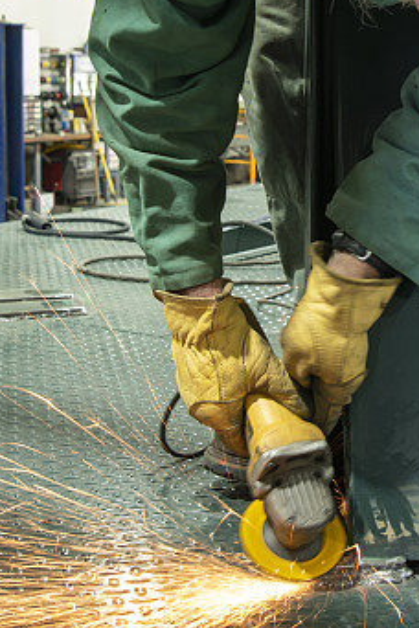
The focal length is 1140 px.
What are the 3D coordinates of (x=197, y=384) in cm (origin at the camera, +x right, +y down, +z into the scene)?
(-1, 9, 155)

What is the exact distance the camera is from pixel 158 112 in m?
1.52

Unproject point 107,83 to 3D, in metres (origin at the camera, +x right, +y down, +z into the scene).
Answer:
(-0.14, -0.31, 1.54)

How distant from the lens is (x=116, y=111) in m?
1.54

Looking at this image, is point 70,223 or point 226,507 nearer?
point 226,507

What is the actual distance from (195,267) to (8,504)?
43cm

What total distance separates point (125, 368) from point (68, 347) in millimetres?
201

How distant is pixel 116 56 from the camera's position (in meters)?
1.50

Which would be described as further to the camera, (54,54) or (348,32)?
(54,54)

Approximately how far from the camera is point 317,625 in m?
1.32

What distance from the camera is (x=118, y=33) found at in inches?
57.8

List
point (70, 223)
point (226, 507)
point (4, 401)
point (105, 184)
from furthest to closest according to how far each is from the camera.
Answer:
point (105, 184)
point (70, 223)
point (4, 401)
point (226, 507)

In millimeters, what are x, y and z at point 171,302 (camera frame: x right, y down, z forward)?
(-50, -17, 1560)

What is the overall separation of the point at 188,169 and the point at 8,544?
0.54m

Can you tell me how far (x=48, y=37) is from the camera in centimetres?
1071

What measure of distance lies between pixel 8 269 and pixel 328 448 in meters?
2.10

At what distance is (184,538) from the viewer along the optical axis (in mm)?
1539

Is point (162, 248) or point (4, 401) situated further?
point (4, 401)

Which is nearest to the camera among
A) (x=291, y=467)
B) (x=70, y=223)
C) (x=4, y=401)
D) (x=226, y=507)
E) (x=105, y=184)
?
(x=291, y=467)

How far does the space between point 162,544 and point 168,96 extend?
1.92 ft

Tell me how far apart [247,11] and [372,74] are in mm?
207

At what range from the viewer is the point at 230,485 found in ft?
5.50

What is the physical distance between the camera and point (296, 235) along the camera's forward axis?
74.9 inches
